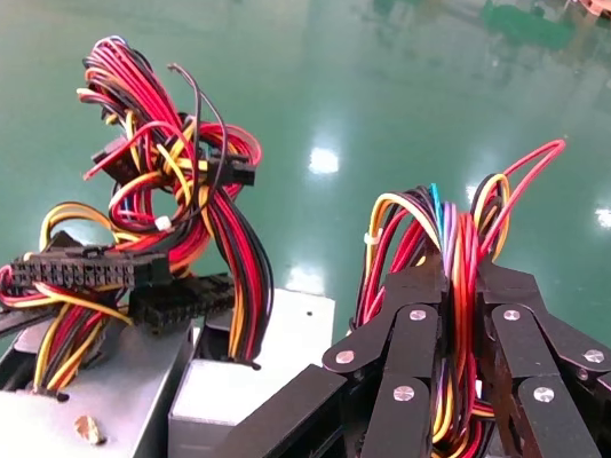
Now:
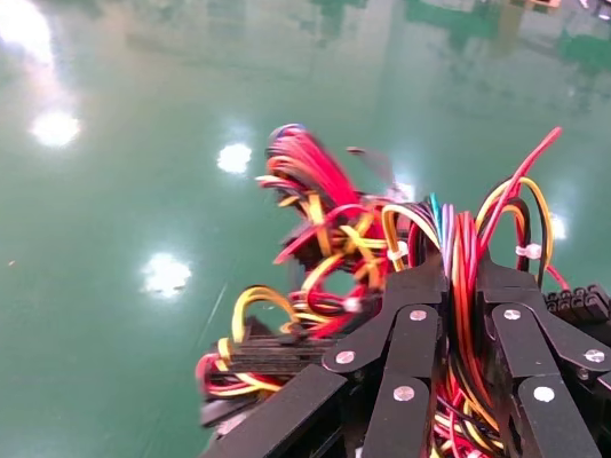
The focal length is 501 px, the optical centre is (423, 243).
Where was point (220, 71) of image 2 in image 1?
[120, 22]
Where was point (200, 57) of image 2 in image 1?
[96, 6]
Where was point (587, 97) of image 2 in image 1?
[510, 69]
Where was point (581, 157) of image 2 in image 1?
[501, 126]
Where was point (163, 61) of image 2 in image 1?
[50, 6]
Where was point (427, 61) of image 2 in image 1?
[349, 23]
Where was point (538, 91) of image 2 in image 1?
[461, 59]
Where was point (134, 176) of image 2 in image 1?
[17, 134]
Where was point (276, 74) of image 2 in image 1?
[184, 29]
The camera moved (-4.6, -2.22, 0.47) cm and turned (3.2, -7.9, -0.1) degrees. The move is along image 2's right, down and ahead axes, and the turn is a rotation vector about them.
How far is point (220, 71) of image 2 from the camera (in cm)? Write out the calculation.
In image 1: (120, 22)
Lens distortion: small
With the camera's turn undone = (120, 22) rotated by (-3.2, 7.9, 0.1) degrees = (213, 68)
Shift in x = 213 − 220 = -7 px, too small to triangulate
Depth by eye ≈ 247.4 cm
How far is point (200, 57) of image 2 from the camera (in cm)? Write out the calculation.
In image 1: (96, 6)
Lens distortion: small
With the camera's turn undone = (96, 6) rotated by (-3.2, 7.9, 0.1) degrees = (193, 55)
Shift in x = 193 − 200 = -7 px, too small to triangulate
Depth by eye ≈ 253.6 cm
